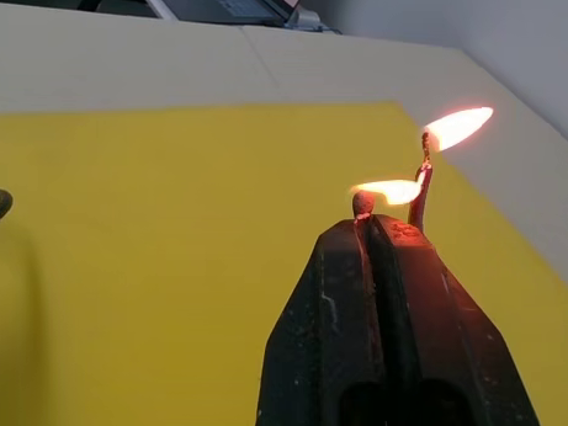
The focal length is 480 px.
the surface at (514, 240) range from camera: 0.43 m
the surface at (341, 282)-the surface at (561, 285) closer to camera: the surface at (341, 282)
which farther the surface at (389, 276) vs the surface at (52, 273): the surface at (52, 273)
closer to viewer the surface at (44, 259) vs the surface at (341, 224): the surface at (341, 224)
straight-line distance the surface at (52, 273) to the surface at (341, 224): 0.22 m
